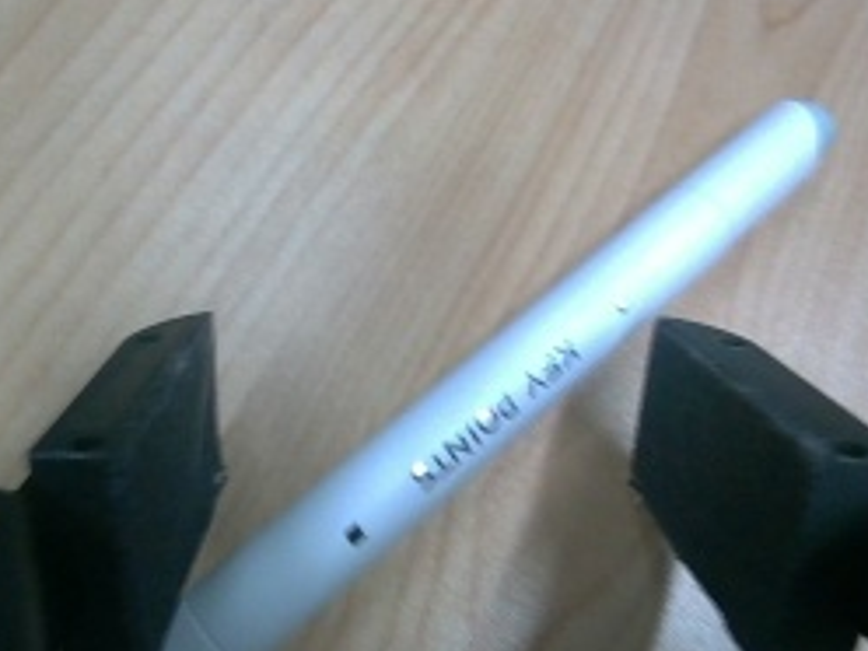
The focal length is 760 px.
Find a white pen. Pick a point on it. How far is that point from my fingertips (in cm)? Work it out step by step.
Where the fingertips would meet: at (425, 401), depth ≈ 11.4 cm
White pen: at (250, 603), depth ≈ 9.5 cm
Ahead = object depth - fingertip depth = 9.5 - 11.4 = -1.9 cm
Right of the fingertips ≈ -2.3 cm
Down from the fingertips ≈ 2.4 cm
Total distance = sqrt(ahead^2 + right^2 + down^2) = sqrt((-1.9)^2 + (-2.3)^2 + 2.4^2) = 3.8 cm
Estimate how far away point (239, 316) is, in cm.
11.6
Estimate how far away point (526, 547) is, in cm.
10.3
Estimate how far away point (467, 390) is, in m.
0.106
